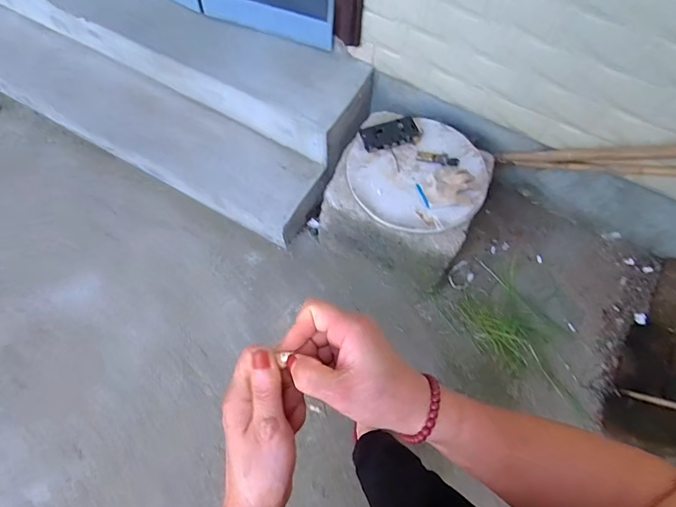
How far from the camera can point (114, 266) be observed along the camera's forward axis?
1327 millimetres

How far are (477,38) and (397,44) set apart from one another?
232 millimetres

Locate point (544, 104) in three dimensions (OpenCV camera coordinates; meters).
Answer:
(0.577, -0.417, 1.169)

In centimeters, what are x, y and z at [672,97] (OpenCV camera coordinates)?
(76.8, -35.8, 96.8)

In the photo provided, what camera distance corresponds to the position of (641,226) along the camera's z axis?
1.300 metres

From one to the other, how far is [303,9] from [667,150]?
3.582 feet

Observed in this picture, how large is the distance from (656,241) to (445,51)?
34.36 inches

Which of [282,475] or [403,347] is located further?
[403,347]

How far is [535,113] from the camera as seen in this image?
3.952 ft

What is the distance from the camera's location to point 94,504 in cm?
109.1

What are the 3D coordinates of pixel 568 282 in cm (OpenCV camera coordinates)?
(76.4, 9.8, 139.0)

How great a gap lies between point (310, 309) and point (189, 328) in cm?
111.8

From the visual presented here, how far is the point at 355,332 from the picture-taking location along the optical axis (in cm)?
27.5

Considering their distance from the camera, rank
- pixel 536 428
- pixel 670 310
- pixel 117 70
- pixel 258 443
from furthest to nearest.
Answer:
pixel 117 70 → pixel 670 310 → pixel 536 428 → pixel 258 443

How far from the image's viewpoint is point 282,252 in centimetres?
137.1

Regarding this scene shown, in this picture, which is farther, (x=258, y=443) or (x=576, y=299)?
(x=576, y=299)

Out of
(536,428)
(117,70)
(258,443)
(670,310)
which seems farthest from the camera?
(117,70)

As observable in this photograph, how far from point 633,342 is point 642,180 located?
19.19 inches

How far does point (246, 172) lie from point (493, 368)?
3.316ft

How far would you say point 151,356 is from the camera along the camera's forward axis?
48.82 inches

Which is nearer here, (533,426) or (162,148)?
(533,426)

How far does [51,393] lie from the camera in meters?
1.187

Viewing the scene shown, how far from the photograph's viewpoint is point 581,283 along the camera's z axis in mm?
1381
